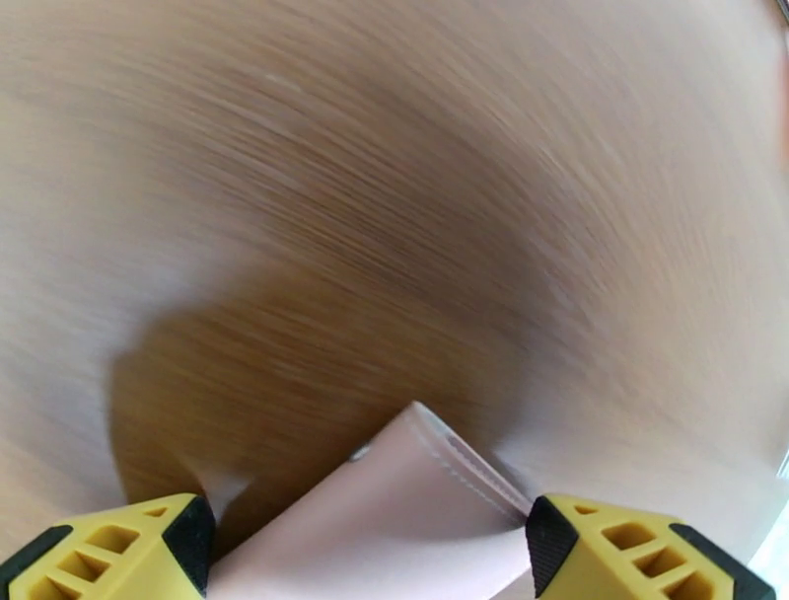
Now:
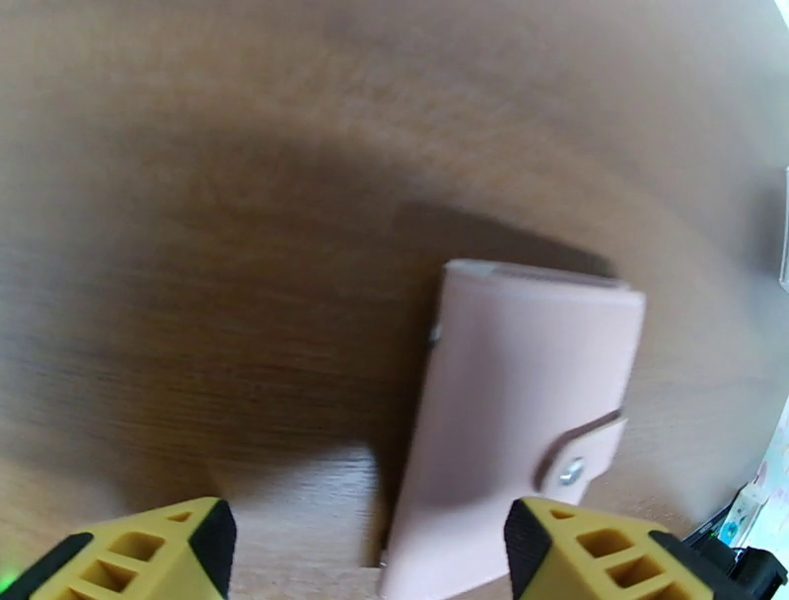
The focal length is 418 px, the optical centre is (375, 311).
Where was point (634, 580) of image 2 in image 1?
on the gripper
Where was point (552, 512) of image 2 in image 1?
on the gripper
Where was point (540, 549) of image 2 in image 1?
on the gripper
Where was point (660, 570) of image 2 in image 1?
on the gripper
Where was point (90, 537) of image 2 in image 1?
on the gripper
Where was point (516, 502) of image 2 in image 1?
on the gripper
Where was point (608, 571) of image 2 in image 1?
on the gripper
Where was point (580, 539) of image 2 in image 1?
on the gripper
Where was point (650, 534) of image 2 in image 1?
on the gripper
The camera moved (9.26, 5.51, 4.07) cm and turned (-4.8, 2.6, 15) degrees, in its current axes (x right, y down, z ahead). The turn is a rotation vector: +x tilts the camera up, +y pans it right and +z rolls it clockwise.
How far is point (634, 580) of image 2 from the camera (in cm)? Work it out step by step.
Match in image 1: it moves with the camera, so can't triangulate
Depth by eye ~ 5.3 cm
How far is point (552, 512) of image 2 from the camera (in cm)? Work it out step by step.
Match in image 1: it moves with the camera, so can't triangulate
Depth by eye ~ 7.6 cm
